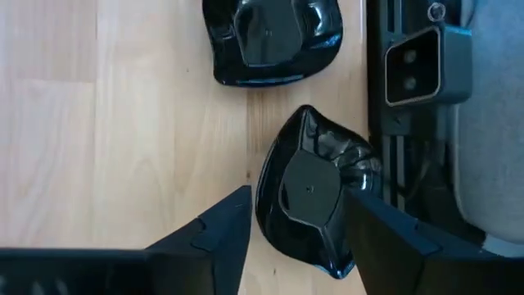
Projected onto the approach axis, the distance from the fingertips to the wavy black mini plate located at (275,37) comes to 2.3 in.
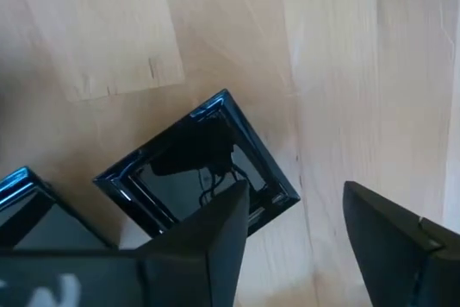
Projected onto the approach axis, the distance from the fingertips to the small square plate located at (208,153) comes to 0.2 in.
